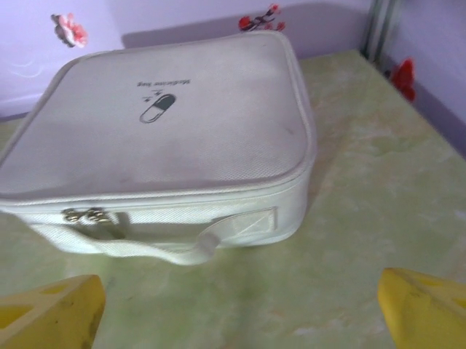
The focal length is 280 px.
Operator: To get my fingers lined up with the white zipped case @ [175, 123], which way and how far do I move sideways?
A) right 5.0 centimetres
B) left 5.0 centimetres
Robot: B
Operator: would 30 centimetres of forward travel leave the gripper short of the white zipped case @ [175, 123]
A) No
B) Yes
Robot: A
